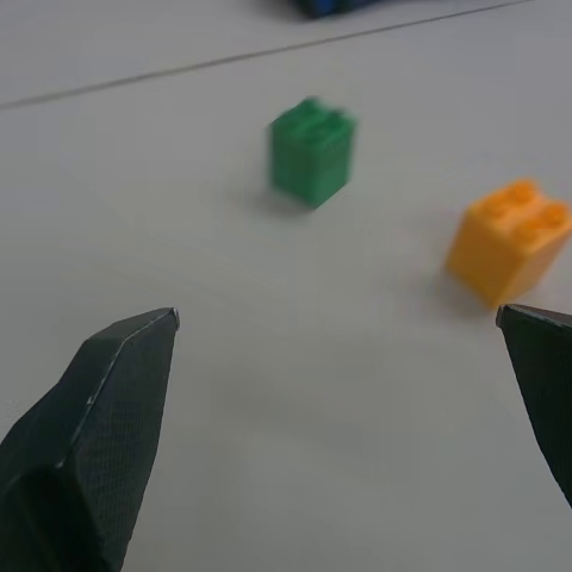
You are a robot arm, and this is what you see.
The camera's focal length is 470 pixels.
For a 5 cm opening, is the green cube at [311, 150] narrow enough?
yep

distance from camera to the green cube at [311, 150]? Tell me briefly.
Looks like 19.3 cm.

